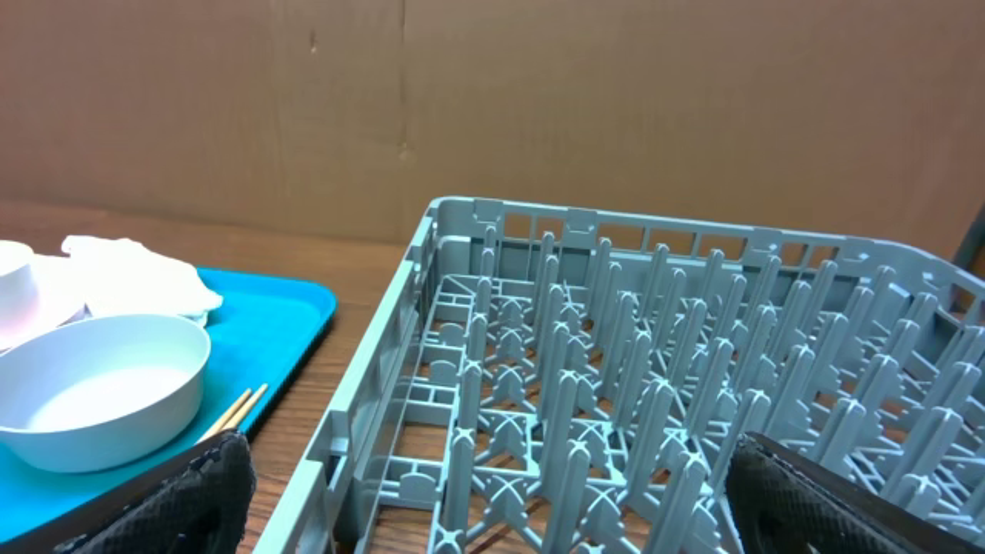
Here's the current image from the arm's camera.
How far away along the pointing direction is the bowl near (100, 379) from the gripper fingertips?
8.3 inches
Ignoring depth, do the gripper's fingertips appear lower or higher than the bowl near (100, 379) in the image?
Lower
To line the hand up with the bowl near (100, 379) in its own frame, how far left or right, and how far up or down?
Left by 10.7 inches, down by 5.4 inches
